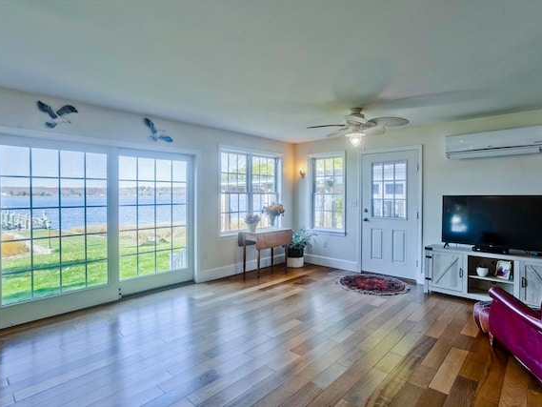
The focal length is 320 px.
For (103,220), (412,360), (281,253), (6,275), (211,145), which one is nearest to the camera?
(412,360)

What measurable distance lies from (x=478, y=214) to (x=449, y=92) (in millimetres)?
1757

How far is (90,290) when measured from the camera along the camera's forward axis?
3783 mm

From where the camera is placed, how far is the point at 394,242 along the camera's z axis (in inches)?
202

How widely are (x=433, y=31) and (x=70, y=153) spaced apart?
12.3 ft

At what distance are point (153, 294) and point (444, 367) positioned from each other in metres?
3.45

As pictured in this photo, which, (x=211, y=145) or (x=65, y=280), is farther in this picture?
(x=211, y=145)

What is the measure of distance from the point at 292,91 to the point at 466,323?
3.05 metres

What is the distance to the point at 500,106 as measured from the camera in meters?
3.75

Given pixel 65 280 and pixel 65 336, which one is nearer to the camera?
pixel 65 336

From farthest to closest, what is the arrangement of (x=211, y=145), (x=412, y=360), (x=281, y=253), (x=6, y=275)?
(x=281, y=253) → (x=211, y=145) → (x=6, y=275) → (x=412, y=360)

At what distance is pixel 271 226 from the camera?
5.87 m

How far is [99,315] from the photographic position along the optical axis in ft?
11.5

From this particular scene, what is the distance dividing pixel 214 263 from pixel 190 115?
2.30 metres

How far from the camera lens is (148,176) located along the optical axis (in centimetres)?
432

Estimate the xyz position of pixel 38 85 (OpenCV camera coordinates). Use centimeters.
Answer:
(-225, -114, 304)

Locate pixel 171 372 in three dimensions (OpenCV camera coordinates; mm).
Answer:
(-757, 1289, 2405)

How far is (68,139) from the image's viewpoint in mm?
3514

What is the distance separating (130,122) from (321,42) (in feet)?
9.27

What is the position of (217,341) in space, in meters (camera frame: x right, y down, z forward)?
(-0.49, 1.27, 2.90)

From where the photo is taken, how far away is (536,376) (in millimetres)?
2280

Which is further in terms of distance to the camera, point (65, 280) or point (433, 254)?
point (433, 254)

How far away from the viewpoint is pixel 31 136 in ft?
10.8
